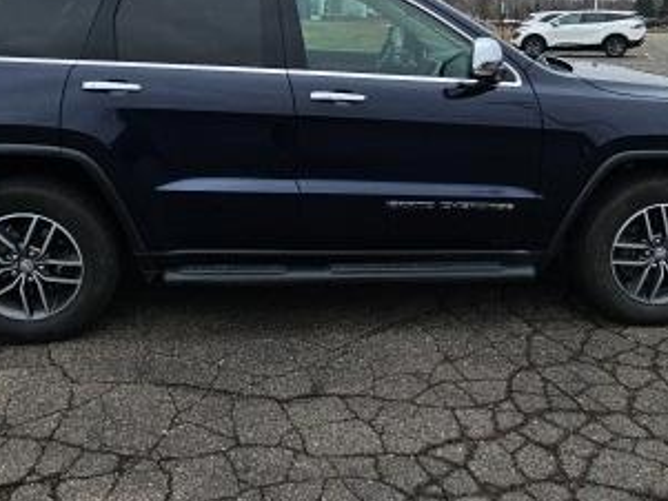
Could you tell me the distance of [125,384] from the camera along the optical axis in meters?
3.55

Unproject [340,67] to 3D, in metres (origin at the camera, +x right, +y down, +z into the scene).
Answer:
(0.03, -0.88, 3.76)

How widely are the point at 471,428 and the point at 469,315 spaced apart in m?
1.07

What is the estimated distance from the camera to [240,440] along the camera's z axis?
3.14 metres

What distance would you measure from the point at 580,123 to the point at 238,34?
1.69 m

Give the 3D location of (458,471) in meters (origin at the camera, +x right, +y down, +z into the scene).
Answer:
(0.44, 0.77, 2.96)

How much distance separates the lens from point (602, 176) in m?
3.88

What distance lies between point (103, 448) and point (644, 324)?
8.73 ft

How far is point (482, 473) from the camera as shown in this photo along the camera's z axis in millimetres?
2949

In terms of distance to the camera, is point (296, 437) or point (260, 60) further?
point (260, 60)

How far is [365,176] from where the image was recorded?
377 centimetres

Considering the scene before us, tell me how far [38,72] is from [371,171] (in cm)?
161

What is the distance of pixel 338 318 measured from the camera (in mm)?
4190

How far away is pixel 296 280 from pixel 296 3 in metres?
1.34

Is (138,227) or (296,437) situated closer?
(296,437)

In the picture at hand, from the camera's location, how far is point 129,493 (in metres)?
2.83

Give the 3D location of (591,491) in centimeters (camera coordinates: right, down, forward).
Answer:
(87, 80, 285)

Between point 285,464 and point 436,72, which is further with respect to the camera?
point 436,72

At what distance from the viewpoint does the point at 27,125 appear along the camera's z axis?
3606 millimetres

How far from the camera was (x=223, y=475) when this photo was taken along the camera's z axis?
2.93m

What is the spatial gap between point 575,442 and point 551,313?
120 cm
